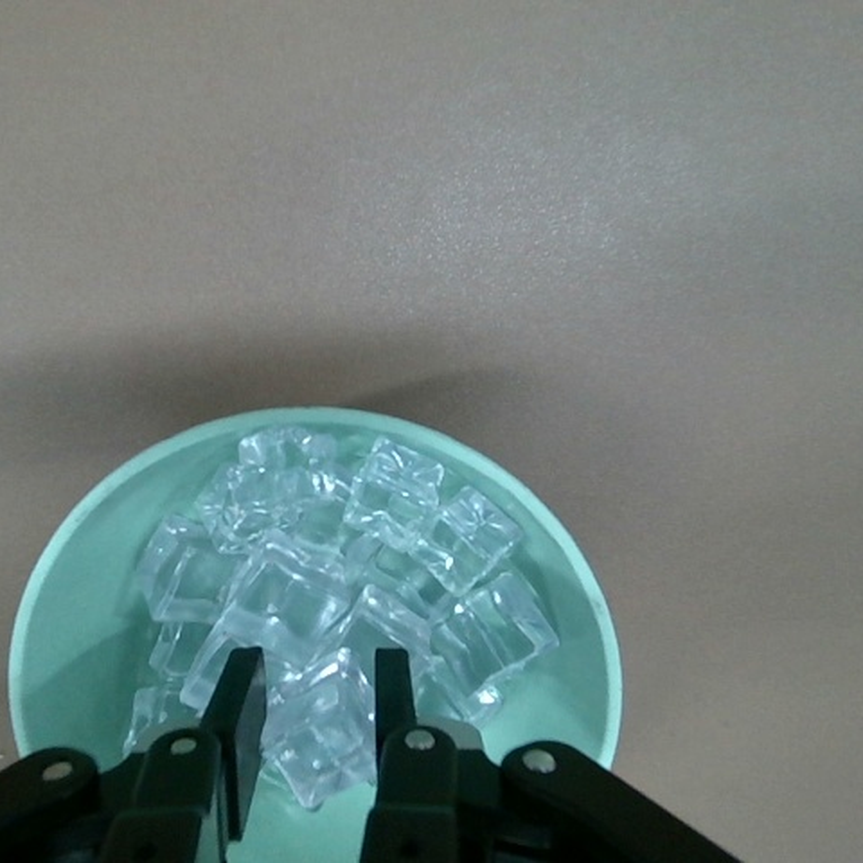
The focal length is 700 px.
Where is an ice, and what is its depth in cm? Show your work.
Pixel: (470, 534)
Edges: (436, 512), (491, 567)
Span in the image = sqrt((491 - 436)^2 + (567 - 512)^2) = 78 px
Actual span: about 2.0 cm
Depth = focal length * actual span / span in the image = 700 * 2.0 / 78 = 17.9 cm
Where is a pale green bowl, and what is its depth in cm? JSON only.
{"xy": [81, 646], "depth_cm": 16.8}
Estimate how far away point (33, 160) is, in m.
0.182
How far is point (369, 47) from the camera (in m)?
0.175
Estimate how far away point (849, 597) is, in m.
0.199
